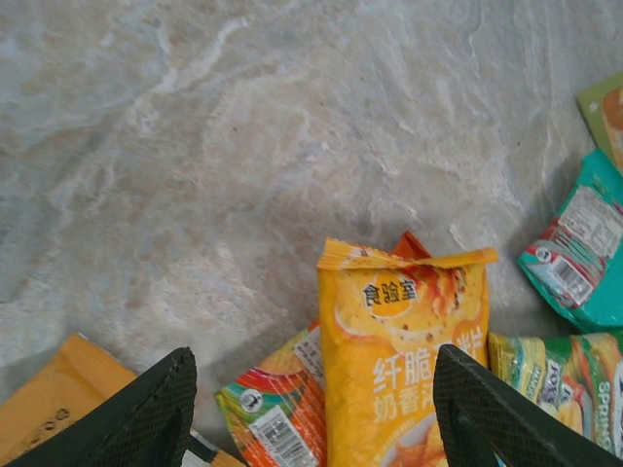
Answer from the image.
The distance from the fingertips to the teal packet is 28.3 centimeters.
